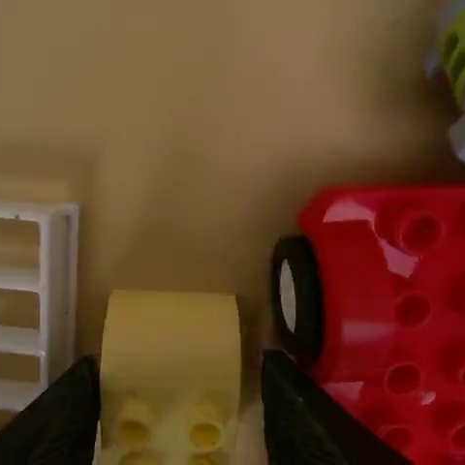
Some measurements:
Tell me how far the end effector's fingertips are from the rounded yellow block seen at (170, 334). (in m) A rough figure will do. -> 0.02 metres
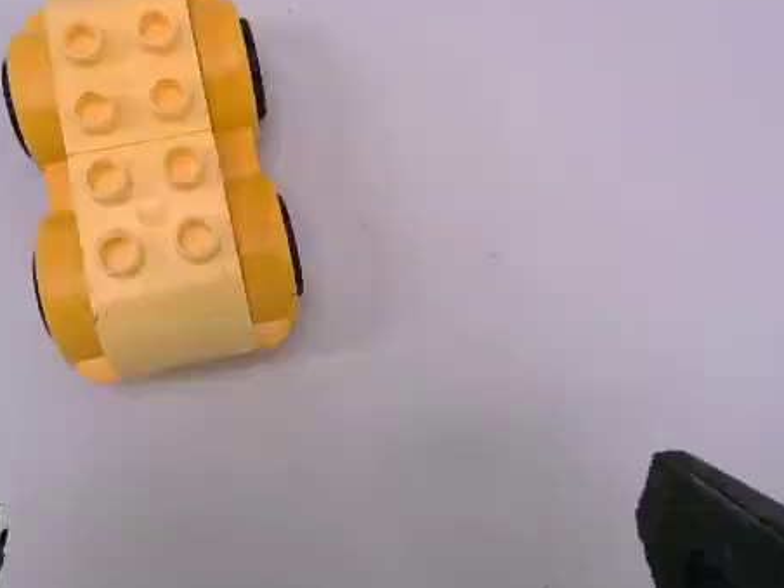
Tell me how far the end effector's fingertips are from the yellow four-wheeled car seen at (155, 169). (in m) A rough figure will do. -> 0.08 metres
